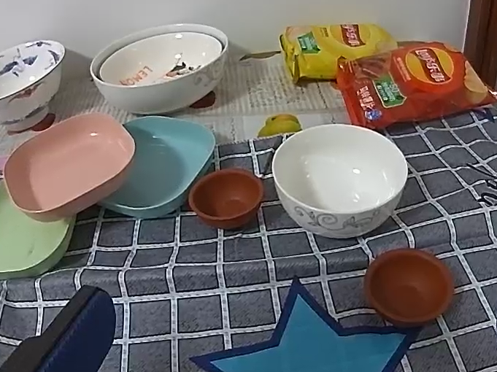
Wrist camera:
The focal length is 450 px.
[request] Which vertical edge of the picture, right or left, is furthest from the green plate at (4,243)?
[reply] right
[request] To keep the part of the pink plate at (72,164) in the shot while discarding one half, right or left, which half goes?
[reply] right
[request] Suppose the picture is rotated 270 degrees counterclockwise. Is the green plate at (4,243) then in the bottom or top half?
[reply] top
